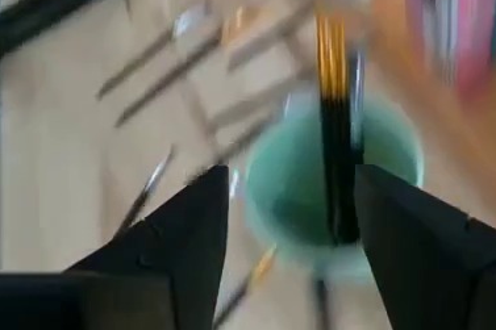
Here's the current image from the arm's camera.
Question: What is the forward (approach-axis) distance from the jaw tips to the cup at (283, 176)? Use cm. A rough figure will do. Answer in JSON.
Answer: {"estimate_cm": 11}

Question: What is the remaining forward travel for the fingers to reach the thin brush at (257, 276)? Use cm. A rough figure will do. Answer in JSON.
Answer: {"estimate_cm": 13}

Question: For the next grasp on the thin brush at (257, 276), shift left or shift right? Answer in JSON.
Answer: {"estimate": "left"}

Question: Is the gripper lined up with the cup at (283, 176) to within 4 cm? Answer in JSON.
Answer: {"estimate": false}

